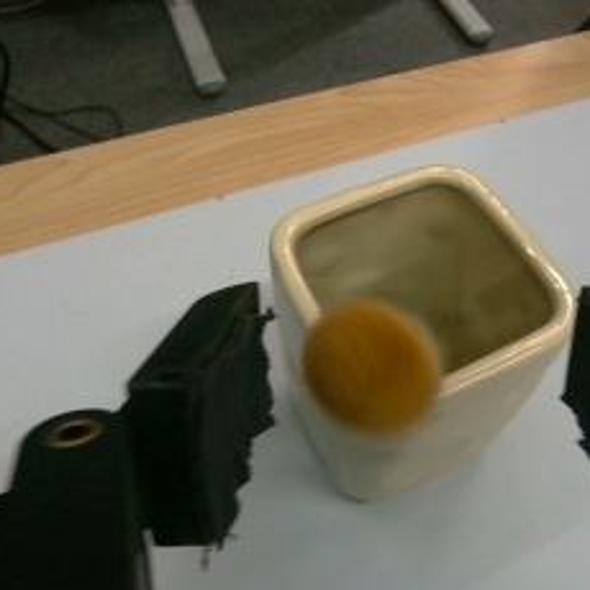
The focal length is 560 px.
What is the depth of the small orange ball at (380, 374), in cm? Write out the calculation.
Real span: about 2.9 cm
Endpoints: (323, 317), (423, 417)
Apparent span = sqrt((423 - 323)^2 + (417 - 317)^2) = 141 px
Distance = focal length * real span / apparent span = 560 * 2.9 / 141 = 11.5 cm
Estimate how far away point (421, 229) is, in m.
0.215
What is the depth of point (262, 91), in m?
1.307
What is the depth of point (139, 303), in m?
0.283
